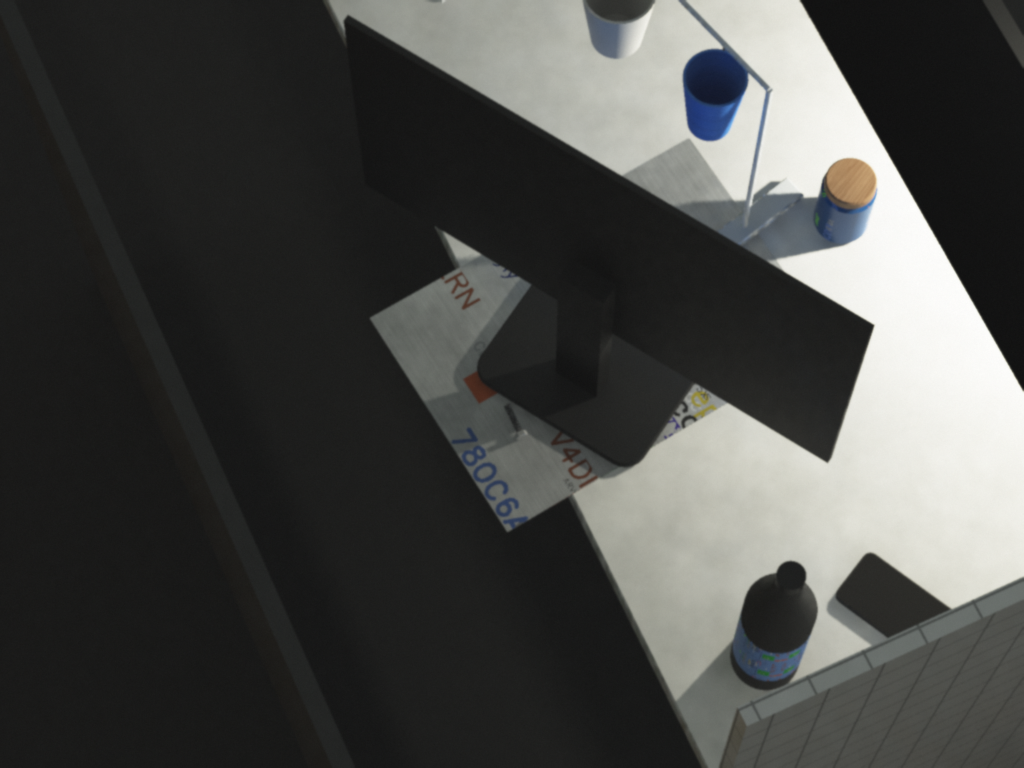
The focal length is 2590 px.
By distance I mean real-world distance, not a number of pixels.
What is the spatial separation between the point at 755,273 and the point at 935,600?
1.853 feet

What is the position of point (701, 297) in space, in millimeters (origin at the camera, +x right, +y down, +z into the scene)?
(188, -86, 2572)

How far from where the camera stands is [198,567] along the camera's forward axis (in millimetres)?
3785

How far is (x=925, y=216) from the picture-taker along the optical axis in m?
3.483

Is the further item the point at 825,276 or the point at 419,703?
the point at 419,703

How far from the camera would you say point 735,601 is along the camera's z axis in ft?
9.322

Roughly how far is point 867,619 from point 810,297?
539mm

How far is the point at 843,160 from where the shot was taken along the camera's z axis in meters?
2.916

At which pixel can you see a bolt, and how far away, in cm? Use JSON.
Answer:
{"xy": [515, 423], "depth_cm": 290.7}

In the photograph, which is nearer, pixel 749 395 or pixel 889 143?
pixel 749 395

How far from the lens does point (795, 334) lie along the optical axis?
8.240 ft

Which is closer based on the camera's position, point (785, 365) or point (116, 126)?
point (785, 365)

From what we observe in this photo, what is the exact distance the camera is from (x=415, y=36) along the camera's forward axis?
3098mm

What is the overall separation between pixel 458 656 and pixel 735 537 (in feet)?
3.122

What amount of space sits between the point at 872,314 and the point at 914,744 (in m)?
0.491

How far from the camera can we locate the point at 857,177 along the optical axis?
9.541 ft

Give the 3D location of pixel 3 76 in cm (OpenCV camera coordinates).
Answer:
(-80.1, -48.4, 407.9)

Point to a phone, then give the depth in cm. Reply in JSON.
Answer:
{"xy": [886, 597], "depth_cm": 283.4}

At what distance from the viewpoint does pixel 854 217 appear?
2.924 m
